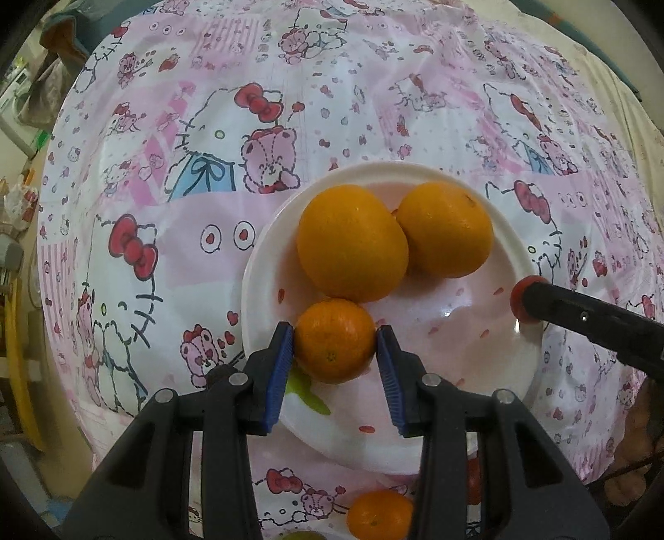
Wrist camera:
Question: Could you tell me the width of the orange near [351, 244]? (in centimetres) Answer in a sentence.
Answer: Edge to edge, the orange near [351, 244] spans 5.2 centimetres.

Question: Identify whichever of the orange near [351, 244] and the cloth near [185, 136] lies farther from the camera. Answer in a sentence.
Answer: Comparing how far the orange near [351, 244] and the cloth near [185, 136] are from the camera, the farther is the cloth.

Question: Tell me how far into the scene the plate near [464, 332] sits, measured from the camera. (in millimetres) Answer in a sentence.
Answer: Relative to the camera, the plate near [464, 332] sits at a depth of 156 millimetres.

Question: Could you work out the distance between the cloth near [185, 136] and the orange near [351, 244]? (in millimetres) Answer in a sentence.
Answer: distance from the cloth near [185, 136] to the orange near [351, 244] is roughly 173 millimetres

